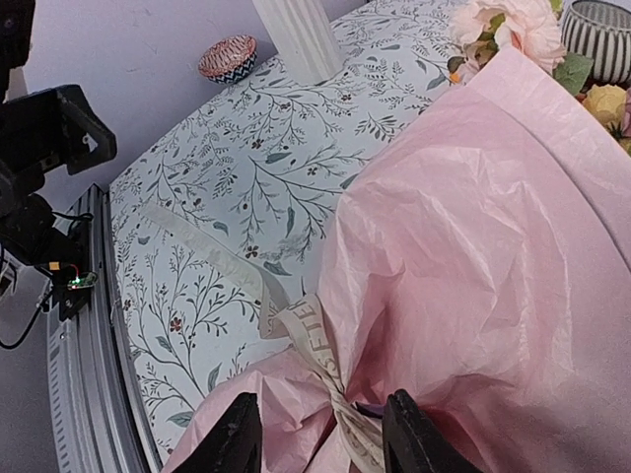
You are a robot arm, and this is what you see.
Give the fingertip-relative position of the white ribbed vase at (297, 24), gripper frame. Reply in plain English. For the jaws to reach the white ribbed vase at (297, 24), they need to travel 1.0 in left, 6.8 in up and 15.1 in forward.
